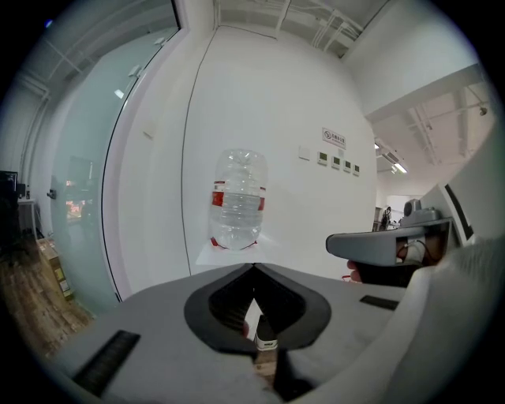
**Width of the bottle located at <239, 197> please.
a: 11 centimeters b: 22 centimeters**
b

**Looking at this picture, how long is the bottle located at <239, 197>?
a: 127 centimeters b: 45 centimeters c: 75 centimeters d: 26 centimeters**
b

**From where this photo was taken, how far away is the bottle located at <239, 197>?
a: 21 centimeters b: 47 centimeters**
b

